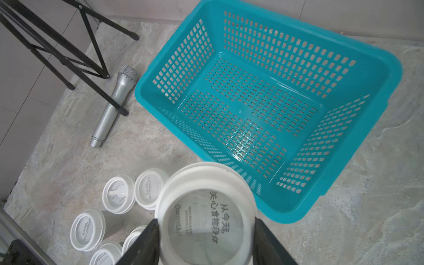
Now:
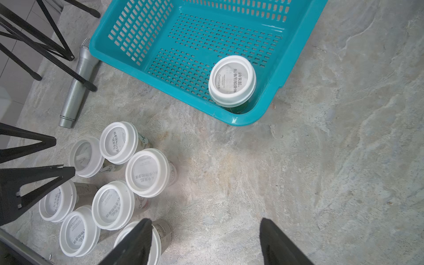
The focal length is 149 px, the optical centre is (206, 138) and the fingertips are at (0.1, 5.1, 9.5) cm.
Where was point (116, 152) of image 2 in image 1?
[148, 198]
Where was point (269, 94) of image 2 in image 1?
[313, 197]
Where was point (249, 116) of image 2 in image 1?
[288, 217]
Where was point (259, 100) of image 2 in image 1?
[301, 202]
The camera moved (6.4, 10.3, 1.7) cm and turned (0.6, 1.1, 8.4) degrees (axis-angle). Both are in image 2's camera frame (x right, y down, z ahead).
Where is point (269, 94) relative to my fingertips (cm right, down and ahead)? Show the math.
Same point in image 1: (313, 197)
Lens distortion: small
With the camera's turn undone = (313, 197) rotated by (-0.6, -1.1, -8.4) degrees = (317, 182)
Parallax in y = 182 − 94 = 88 px
Pixels from centre = 182 − 138 = 44 px
Depth = (focal length × move down − pixels from centre × move ahead) ÷ parallax = (149 × 10.3 − 44 × 1.7) ÷ 88 = (1534.7 − 74.8) ÷ 88 = 1459.9 ÷ 88 = 16.6 cm
Right of the camera ≈ 7.2 cm
Down from the camera ≈ -4.7 cm
Offset = (right, down, depth) − fingertips = (7.2, -4.7, 16.6) − (0.1, 5.1, 9.5) = (7.1, -9.8, 7.1) cm
Would closing now pinch that exact spot? no
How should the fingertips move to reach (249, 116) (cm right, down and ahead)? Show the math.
Same point in image 1: (288, 217)
Lens distortion: small, but non-square pixels can throw off triangulation
Depth by eye ≈ 17.5 cm
Right of the camera ≈ 5.1 cm
Down from the camera ≈ -2.4 cm
Offset = (right, down, depth) − fingertips = (5.1, -2.4, 17.5) − (0.1, 5.1, 9.5) = (5.0, -7.5, 8.0) cm
Would closing now pinch that exact spot? no
